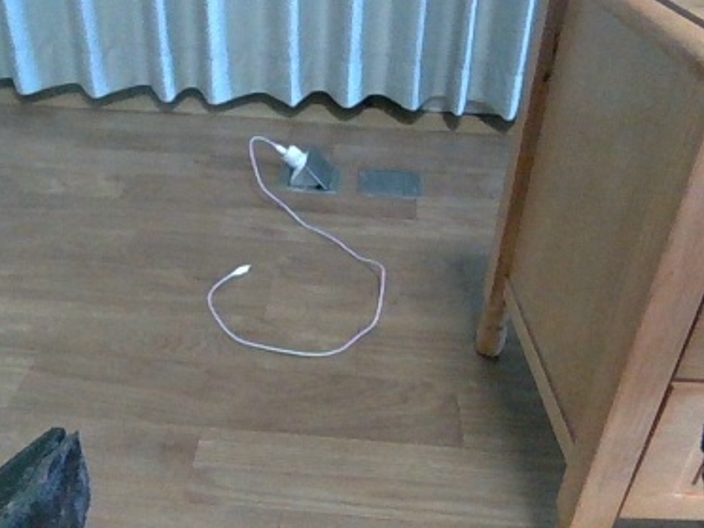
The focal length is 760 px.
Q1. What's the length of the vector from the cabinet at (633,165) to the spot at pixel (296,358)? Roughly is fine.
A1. It's about 0.56m.

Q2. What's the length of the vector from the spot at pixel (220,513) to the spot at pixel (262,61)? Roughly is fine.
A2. It's about 1.26m.

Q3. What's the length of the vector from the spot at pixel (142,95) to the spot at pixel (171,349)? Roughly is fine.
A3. It's about 1.04m.

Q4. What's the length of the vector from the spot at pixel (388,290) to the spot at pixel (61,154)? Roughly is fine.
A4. It's about 0.82m.

